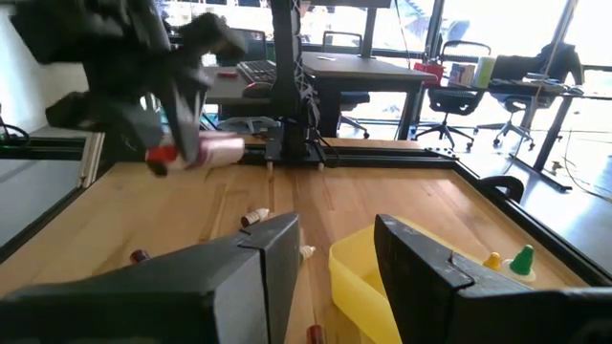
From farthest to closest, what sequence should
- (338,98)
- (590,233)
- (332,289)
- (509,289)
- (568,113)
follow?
(568,113) > (590,233) > (338,98) > (332,289) > (509,289)

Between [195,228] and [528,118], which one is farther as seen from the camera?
[528,118]

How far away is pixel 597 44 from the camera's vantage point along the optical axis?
338.7cm

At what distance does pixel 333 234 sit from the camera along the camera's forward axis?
1.504ft

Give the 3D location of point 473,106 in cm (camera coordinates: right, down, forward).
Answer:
(159.7, -65.6, 304.0)

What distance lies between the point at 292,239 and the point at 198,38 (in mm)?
211

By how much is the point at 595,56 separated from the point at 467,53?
1.594 m

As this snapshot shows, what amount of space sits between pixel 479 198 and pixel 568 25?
4.048m

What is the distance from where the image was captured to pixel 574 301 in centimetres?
3.5

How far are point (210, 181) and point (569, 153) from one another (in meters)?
4.019

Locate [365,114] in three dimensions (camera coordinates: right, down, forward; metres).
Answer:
(0.609, -0.667, 3.512)

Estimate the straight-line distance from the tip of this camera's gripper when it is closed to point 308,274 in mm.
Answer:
292

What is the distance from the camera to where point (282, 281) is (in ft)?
0.252

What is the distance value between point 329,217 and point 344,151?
0.867 feet

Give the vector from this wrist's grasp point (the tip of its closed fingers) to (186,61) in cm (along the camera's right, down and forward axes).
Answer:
(-10.9, -10.6, 13.3)

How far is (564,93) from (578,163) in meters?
1.211

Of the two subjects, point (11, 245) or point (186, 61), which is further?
point (11, 245)

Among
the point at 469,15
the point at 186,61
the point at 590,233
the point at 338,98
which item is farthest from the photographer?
the point at 469,15

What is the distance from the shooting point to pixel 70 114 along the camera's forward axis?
253 mm

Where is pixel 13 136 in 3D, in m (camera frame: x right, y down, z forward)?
(-0.610, -0.075, 0.626)

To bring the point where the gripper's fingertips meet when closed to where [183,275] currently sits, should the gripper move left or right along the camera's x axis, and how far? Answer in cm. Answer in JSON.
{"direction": "left", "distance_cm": 3.0}

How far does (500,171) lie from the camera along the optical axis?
2.891 m

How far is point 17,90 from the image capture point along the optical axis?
2856 mm

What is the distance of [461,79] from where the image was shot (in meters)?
2.242

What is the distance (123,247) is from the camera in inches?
15.69

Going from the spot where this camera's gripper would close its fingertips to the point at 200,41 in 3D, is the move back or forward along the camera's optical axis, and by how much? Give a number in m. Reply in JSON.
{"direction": "forward", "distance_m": 0.132}

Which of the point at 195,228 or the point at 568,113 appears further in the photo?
the point at 568,113
